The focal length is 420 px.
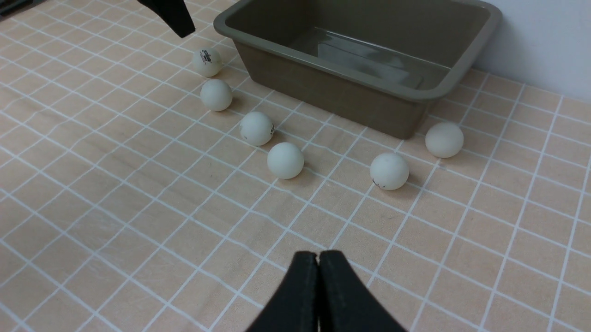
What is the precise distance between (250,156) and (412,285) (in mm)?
231

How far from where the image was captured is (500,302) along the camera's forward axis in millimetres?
359

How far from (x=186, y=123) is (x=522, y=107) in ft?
1.396

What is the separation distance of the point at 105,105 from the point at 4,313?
29.0 centimetres

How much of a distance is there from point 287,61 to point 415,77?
193 mm

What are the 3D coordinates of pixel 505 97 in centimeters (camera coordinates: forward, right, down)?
(54.7, 26.1, -9.9)

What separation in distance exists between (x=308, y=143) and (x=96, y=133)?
0.266 metres

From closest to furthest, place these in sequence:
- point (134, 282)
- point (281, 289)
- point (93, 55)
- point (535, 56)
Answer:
point (281, 289), point (134, 282), point (535, 56), point (93, 55)

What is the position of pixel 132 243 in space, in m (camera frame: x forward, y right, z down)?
(0.413, -0.169, 0.069)

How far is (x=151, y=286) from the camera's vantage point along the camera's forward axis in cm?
38.2

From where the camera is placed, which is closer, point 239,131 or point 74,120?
point 239,131

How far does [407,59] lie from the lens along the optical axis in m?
0.607

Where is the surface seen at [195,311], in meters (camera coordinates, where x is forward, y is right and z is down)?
(0.363, -0.095, 0.120)

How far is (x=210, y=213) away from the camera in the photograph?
1.424ft

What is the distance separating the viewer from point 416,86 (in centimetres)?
56.2

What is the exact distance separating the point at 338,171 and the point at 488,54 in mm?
289

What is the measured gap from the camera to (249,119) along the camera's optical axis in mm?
476

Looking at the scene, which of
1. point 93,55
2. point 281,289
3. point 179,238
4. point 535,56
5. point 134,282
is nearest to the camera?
point 281,289

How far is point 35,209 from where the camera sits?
0.447 metres

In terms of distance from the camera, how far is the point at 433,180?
0.454 m

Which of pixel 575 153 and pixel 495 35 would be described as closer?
pixel 575 153

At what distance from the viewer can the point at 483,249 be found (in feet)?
1.292

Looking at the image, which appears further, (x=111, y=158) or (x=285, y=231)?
(x=111, y=158)
